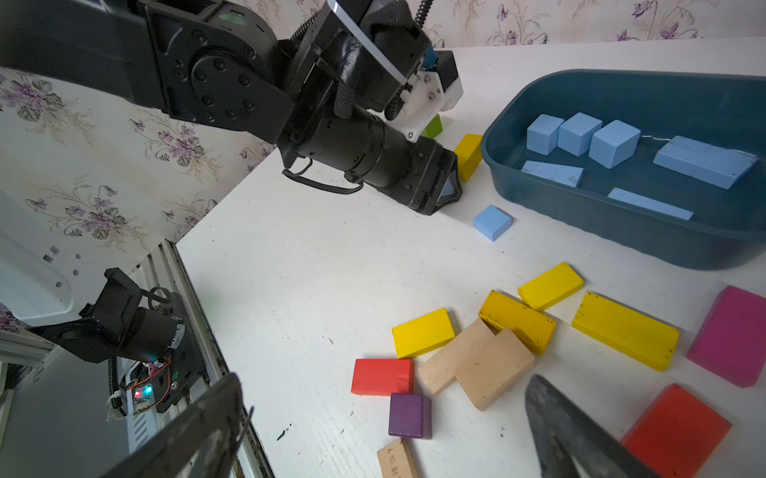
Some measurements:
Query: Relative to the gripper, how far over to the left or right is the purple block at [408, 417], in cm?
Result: right 1.8 cm
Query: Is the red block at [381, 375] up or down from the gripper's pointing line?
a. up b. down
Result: b. down
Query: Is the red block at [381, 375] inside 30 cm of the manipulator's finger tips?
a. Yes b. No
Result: a. Yes
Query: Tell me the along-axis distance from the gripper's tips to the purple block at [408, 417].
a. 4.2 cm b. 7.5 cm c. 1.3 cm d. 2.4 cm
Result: b. 7.5 cm
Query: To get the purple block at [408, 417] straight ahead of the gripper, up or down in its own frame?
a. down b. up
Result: a. down
